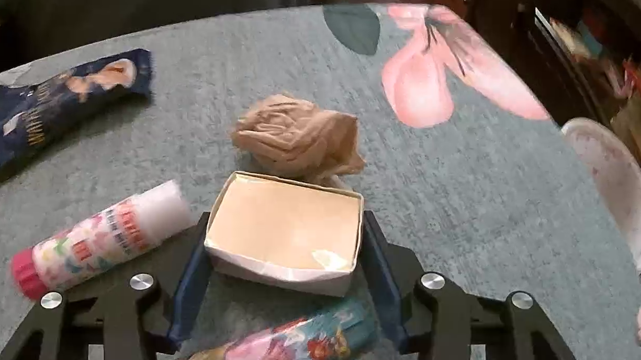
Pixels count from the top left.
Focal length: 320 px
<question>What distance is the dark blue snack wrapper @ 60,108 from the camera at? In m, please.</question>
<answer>0.152 m or so.</answer>
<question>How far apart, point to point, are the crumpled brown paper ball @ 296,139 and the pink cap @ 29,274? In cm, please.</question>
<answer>The distance is about 12.4 cm.</answer>
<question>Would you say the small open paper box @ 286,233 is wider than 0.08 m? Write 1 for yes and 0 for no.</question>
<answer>0</answer>
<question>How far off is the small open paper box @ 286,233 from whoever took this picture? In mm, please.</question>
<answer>Somewhere near 104 mm.</answer>
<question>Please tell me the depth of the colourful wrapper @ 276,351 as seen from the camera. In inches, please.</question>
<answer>About 3.5 in.</answer>
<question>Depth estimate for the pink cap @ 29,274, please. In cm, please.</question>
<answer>Somewhere near 8.9 cm.</answer>
